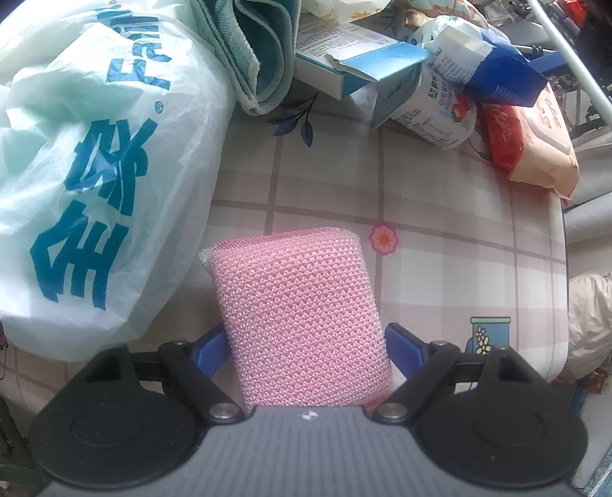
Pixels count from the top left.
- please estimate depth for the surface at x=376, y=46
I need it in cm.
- Somewhere near 15 centimetres.
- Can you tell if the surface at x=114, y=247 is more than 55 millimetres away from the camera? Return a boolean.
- true
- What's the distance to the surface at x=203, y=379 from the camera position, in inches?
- I'd say 3 inches.
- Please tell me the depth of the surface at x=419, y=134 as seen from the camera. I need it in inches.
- 8 inches.
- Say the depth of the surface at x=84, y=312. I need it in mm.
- I'd say 63 millimetres.
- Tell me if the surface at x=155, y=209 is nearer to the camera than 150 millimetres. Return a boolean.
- true
